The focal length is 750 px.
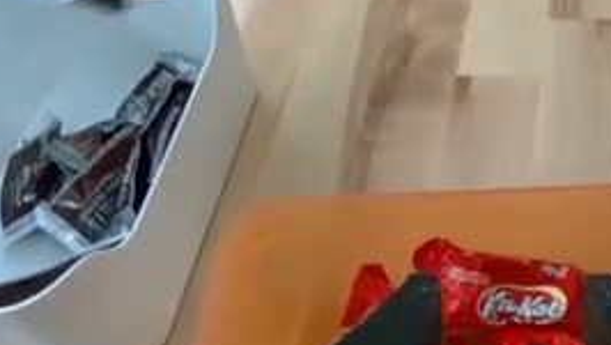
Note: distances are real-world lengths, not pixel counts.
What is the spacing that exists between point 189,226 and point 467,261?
0.432ft

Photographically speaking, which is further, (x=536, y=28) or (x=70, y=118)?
(x=70, y=118)

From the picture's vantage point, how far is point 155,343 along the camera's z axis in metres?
0.326

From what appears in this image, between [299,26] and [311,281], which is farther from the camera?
[299,26]

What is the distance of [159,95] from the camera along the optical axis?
399 mm

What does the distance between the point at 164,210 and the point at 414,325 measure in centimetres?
24.3

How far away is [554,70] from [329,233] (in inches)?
6.40

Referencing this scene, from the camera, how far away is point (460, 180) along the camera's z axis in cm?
34.0

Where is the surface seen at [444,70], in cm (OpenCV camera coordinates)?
(7.3, -5.4, 38.6)

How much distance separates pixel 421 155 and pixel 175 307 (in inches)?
5.12

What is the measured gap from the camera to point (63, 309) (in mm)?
274

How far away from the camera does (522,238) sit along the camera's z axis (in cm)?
26.8

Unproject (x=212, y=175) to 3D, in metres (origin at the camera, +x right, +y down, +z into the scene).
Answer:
(-0.041, 0.002, 0.361)

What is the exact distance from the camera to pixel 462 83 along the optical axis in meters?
0.376

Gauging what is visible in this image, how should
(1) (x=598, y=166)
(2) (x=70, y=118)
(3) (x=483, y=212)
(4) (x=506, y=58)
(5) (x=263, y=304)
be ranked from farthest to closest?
1. (2) (x=70, y=118)
2. (4) (x=506, y=58)
3. (1) (x=598, y=166)
4. (5) (x=263, y=304)
5. (3) (x=483, y=212)

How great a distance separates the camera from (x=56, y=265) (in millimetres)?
348

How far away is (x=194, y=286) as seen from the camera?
0.347 metres

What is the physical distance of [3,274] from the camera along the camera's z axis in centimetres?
37.6

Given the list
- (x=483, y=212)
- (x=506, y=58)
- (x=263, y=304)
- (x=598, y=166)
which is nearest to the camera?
(x=483, y=212)

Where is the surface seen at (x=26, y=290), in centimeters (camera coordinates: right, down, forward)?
(-11.7, 5.1, 34.5)

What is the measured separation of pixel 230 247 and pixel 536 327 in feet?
0.374

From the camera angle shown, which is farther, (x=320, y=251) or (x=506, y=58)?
(x=506, y=58)

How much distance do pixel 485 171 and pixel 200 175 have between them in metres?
0.130
